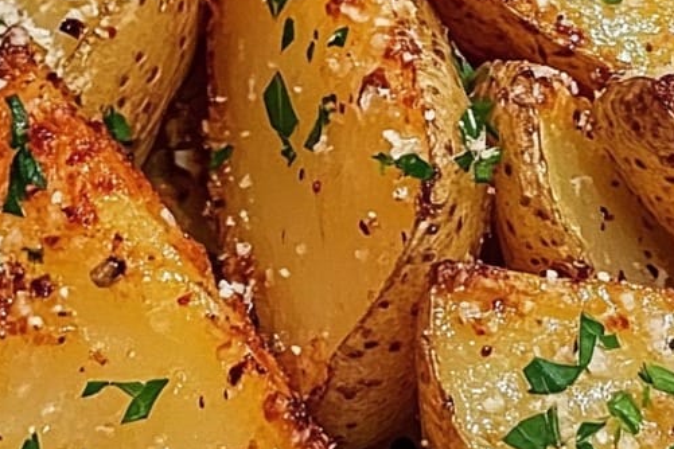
Q: How far into the scene is the chopped parsley at 22,161, counting from the camera? No need to be exact. Write numbers in words.
A: Twenty-nine centimetres
